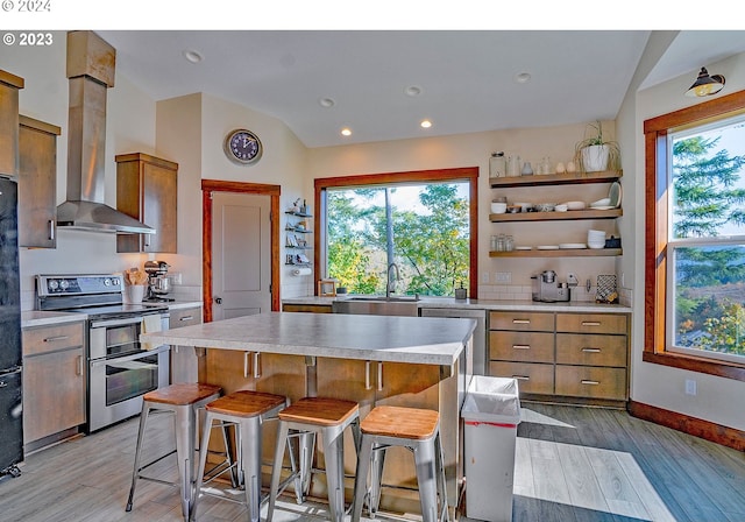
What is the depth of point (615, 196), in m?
4.133
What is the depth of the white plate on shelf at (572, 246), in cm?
420.5
